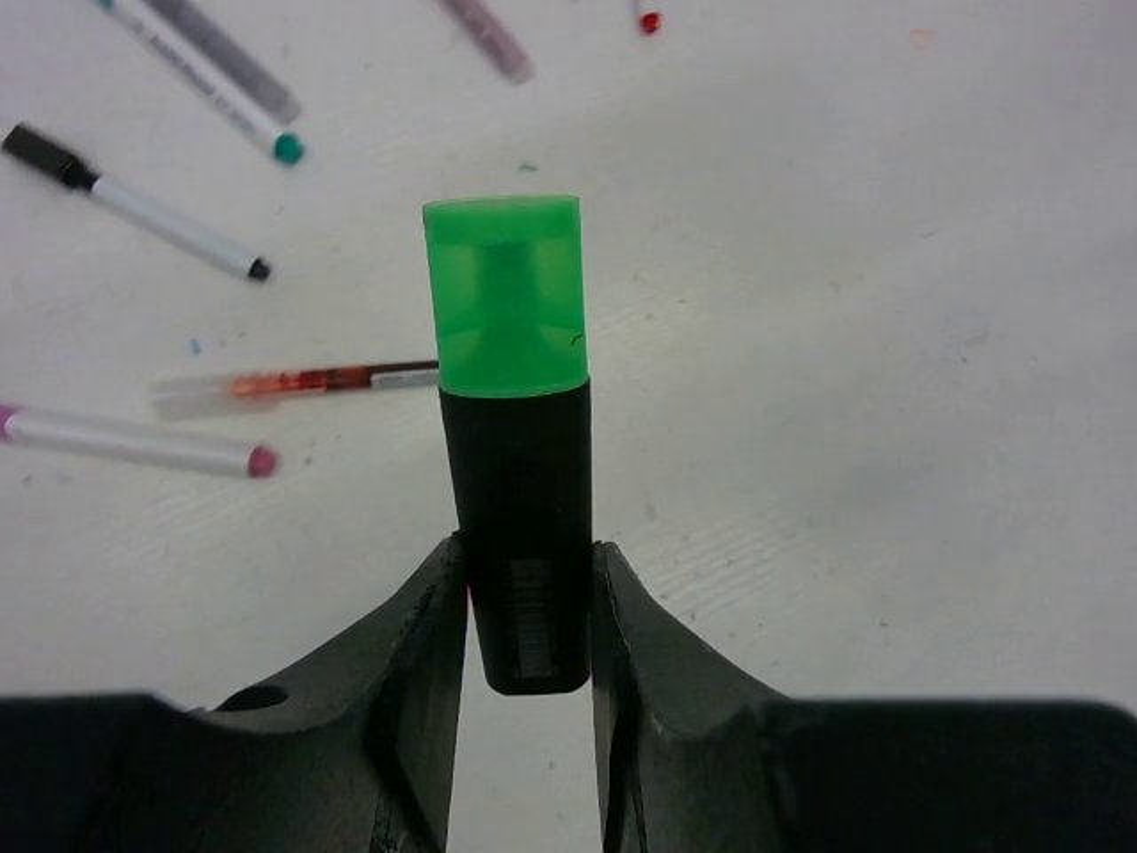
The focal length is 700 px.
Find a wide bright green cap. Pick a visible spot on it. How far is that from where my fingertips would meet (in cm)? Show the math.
Where the fingertips would meet: at (540, 546), depth ~ 14.8 cm
Wide bright green cap: at (507, 276), depth ~ 11.2 cm
Ahead = object depth - fingertip depth = 11.2 - 14.8 = -3.6 cm
Right of the fingertips ~ -0.3 cm
Down from the fingertips ~ -5.0 cm
Straight-line distance = sqrt(ahead**2 + right**2 + down**2) = sqrt((-3.6)**2 + (-0.3)**2 + (-5.0)**2) = 6.2 cm
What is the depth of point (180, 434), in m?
0.271
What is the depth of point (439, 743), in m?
0.096
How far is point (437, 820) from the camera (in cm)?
9.5
